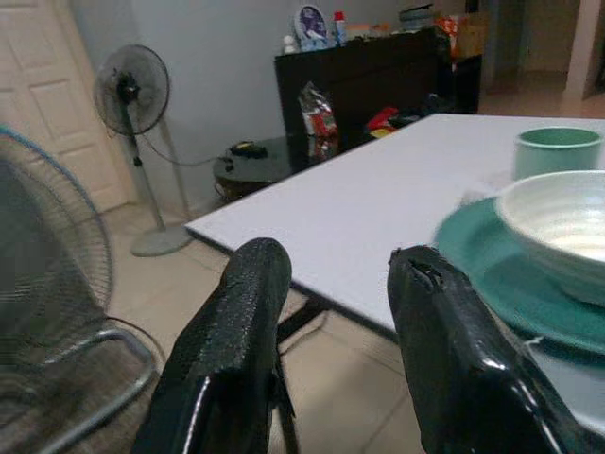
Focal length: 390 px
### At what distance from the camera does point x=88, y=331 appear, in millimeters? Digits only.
729

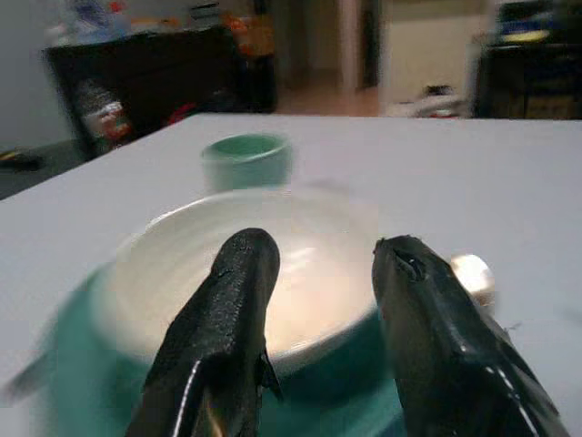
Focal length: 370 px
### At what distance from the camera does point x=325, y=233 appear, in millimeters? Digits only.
261

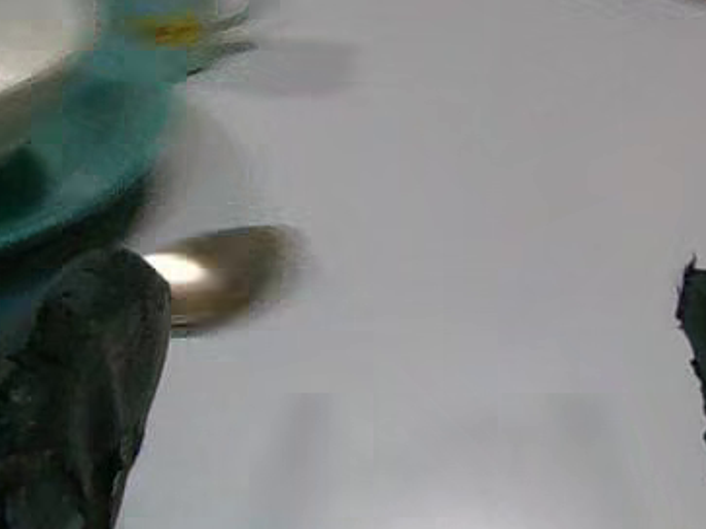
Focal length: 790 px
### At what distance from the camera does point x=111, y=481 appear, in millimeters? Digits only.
82

